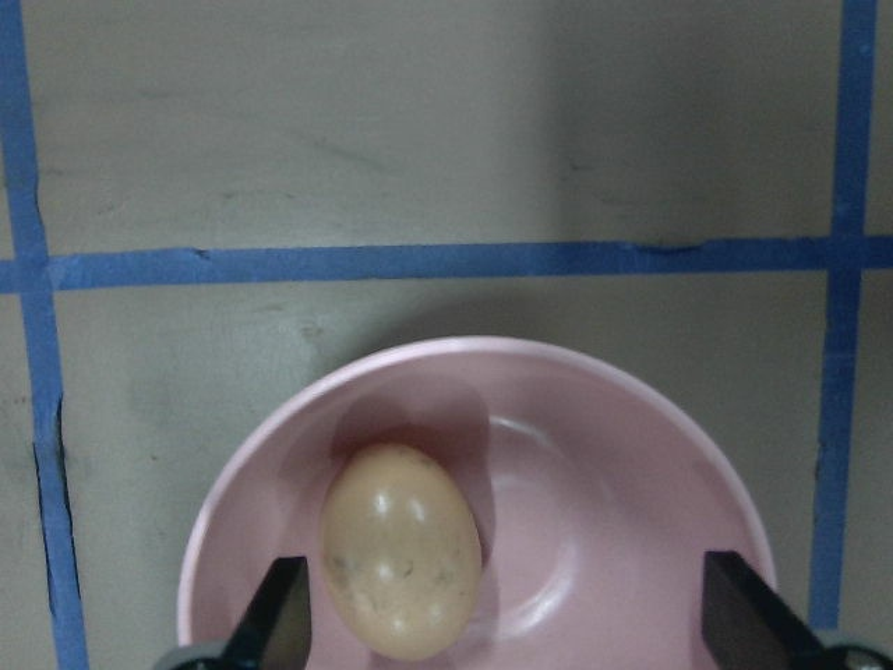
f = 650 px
Q: Need to align with the egg: what's my horizontal and vertical correction?
A: 0.025 m to the left, then 0.006 m up.
